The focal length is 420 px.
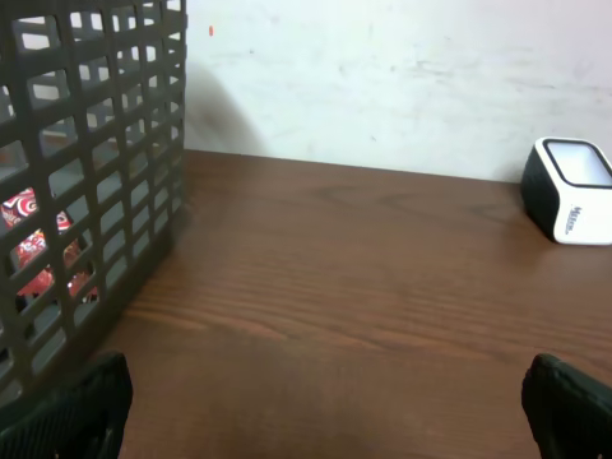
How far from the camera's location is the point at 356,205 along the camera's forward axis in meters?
0.513

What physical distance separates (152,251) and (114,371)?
282 mm

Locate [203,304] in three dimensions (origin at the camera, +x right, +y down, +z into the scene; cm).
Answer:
(-8.6, 6.3, 35.4)

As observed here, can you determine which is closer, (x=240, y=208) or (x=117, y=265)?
(x=117, y=265)

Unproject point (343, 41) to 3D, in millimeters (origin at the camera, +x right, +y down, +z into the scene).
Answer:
(47, -235, 515)

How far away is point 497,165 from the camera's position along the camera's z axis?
0.587 metres

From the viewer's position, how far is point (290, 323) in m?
0.339

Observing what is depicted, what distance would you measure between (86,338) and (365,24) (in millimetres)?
449

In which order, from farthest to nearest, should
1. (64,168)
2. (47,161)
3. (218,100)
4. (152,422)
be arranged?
(218,100), (152,422), (64,168), (47,161)

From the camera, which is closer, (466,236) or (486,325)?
(486,325)

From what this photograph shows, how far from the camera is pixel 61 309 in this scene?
0.799 ft

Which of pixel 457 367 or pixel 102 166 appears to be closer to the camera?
pixel 102 166

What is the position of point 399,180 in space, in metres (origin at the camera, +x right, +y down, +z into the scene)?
(0.133, -0.070, 0.582)

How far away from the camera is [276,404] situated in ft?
0.904

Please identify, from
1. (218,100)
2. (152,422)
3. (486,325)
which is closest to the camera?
(152,422)

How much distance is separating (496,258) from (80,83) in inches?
15.75

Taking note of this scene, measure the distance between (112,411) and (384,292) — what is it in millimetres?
307

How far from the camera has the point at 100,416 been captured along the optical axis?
89 mm

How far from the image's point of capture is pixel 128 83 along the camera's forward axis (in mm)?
260

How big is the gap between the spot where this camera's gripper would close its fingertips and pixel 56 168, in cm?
18.3

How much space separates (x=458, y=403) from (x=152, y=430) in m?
0.202

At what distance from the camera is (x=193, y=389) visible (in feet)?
0.927

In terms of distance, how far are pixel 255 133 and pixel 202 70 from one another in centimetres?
10.7

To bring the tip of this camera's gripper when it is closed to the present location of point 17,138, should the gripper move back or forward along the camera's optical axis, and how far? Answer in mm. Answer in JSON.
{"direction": "forward", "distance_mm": 85}

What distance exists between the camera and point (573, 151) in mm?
479

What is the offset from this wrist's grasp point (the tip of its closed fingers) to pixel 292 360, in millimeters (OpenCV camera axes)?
(-13, 63, 213)

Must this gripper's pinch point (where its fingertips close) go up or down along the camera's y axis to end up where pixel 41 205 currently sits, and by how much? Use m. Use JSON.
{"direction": "up", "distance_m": 0.045}
